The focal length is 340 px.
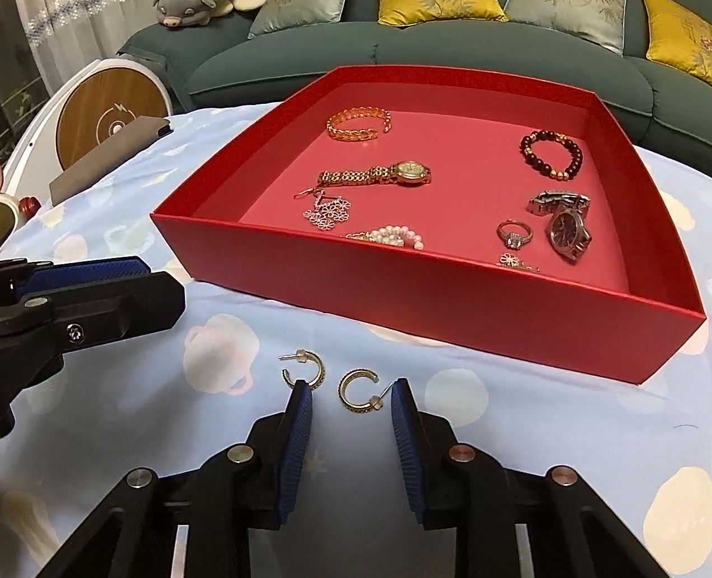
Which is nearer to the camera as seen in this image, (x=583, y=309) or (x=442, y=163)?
(x=583, y=309)

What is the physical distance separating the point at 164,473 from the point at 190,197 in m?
0.140

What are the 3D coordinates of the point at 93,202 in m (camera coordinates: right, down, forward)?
(-0.292, -0.099, 0.292)

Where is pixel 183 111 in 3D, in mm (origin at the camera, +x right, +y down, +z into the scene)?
(-647, -676, 1054)

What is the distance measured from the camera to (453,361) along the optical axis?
0.130 meters

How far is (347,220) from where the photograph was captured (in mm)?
196

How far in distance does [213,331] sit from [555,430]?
0.156m

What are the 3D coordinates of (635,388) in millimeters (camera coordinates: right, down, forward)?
(118, 41, 105)

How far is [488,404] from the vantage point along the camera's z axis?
0.116 m

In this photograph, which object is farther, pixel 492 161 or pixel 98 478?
pixel 492 161

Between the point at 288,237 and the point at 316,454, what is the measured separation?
79 millimetres

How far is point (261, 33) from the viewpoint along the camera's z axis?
1.042 m

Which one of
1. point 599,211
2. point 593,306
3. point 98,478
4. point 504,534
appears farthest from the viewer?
point 599,211

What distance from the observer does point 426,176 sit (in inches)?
8.17

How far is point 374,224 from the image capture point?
0.625 ft

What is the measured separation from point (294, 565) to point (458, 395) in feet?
0.283

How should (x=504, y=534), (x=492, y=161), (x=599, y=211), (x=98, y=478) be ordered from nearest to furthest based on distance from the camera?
(x=504, y=534)
(x=98, y=478)
(x=599, y=211)
(x=492, y=161)

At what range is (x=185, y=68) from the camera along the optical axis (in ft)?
3.098

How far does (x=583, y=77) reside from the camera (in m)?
0.535

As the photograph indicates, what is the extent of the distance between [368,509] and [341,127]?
0.951 feet

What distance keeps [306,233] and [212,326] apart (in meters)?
0.078

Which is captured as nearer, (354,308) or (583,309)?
(583,309)

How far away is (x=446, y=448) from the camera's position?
3.14 inches
